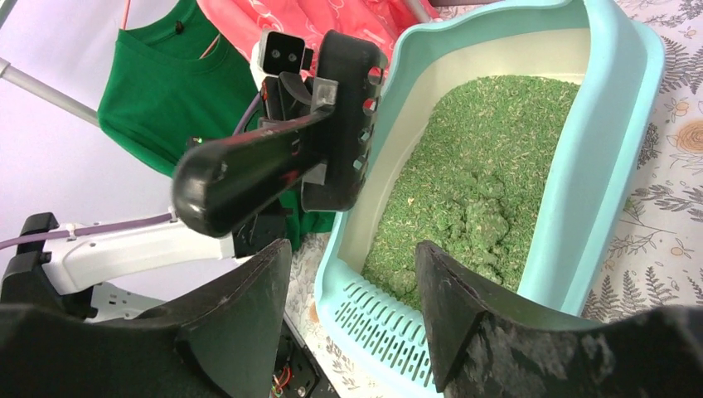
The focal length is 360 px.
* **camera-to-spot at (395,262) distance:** 0.534 m
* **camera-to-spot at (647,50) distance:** 0.346 m
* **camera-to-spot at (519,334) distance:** 0.063 m
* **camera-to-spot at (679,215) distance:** 0.355 m
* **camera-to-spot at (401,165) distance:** 0.589 m
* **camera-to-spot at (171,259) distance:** 0.402 m
